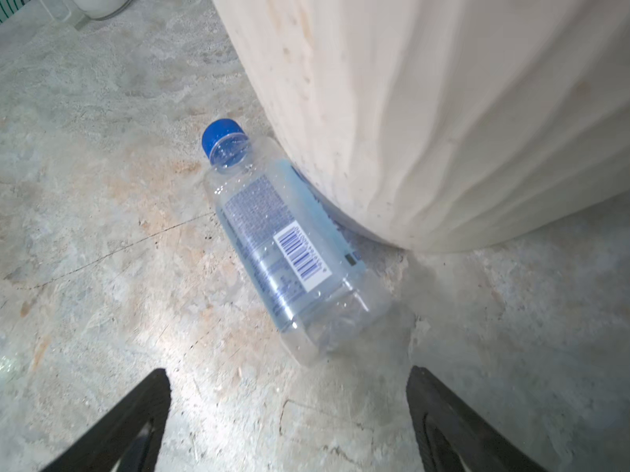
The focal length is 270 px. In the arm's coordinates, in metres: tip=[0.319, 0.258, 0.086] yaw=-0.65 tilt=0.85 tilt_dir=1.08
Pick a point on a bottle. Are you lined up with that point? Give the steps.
Bottle: at (324, 297)
Spot straight below the gripper: (307, 365)
Gap right in the image ≈ 0.015 m
Gap up in the image ≈ 0.031 m
Image right, in the arm's axes = (cos(yaw), sin(yaw)) = (cos(-0.65), sin(-0.65)) = (0.796, -0.605)
Image up, in the arm's axes = (-sin(yaw), cos(yaw)) = (0.605, 0.796)
Move = gap right × image right + gap up × image up = 0.015 × (0.796, -0.605) + 0.031 × (0.605, 0.796) = (0.031, 0.016) m
Target = tip + move = (0.319, 0.258) + (0.031, 0.016) = (0.350, 0.274) m
Length of the move = √(0.031² + 0.016²) = 0.035 m
Lined up (within 0.02 m)? 0.035 ≥ 0.02, so no
